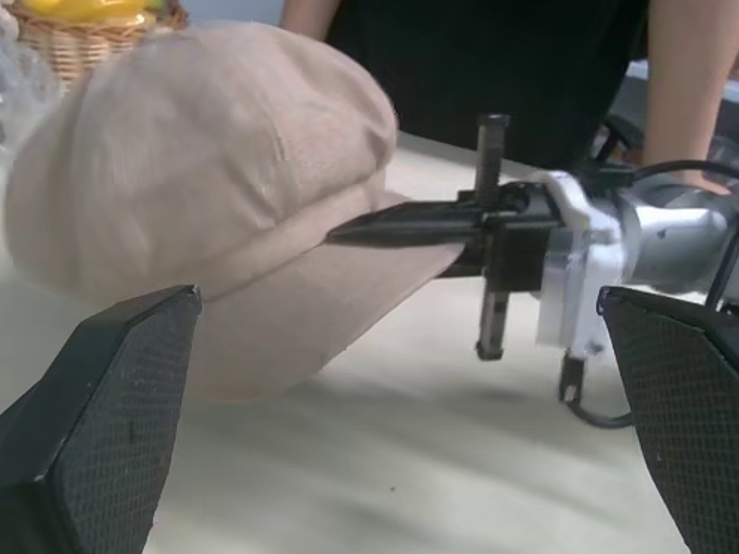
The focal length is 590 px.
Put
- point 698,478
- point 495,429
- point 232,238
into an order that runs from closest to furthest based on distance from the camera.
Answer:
1. point 698,478
2. point 232,238
3. point 495,429

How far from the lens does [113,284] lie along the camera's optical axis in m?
0.244

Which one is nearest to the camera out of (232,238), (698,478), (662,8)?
(698,478)

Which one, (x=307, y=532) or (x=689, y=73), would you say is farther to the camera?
(x=689, y=73)

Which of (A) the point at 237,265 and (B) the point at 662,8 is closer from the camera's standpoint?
(A) the point at 237,265

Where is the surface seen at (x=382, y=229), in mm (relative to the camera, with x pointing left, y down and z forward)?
(-6, -21, 254)

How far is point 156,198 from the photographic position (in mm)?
233

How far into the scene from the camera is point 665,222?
0.892 ft

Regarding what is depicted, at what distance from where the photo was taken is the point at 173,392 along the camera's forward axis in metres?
0.089

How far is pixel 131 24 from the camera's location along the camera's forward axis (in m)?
0.615

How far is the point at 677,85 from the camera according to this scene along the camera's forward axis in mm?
595

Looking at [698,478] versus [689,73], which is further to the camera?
[689,73]

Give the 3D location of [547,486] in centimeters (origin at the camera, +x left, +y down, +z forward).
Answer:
(-9.9, 11.7, 33.1)

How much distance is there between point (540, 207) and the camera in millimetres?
263

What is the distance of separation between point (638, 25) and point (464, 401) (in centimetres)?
51.2

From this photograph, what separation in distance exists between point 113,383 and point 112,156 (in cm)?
19.5

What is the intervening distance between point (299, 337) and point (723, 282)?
0.196 metres

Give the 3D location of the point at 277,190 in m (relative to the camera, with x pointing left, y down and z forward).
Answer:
(0.037, -0.035, 0.236)

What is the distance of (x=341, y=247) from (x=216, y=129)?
0.232ft

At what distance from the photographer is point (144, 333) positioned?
0.256 ft

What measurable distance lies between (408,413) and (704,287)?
0.173m

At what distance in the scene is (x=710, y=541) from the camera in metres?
0.075

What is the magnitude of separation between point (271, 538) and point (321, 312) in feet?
0.416
